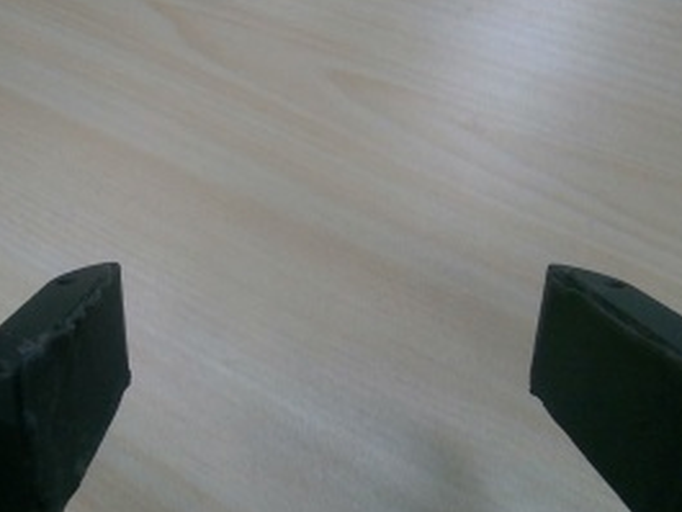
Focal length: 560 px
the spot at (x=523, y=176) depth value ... 0.181 m
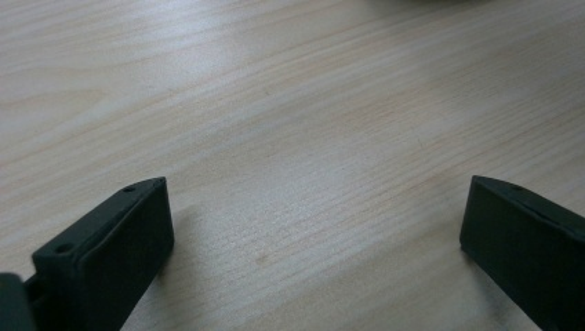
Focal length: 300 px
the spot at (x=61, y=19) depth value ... 0.144 m
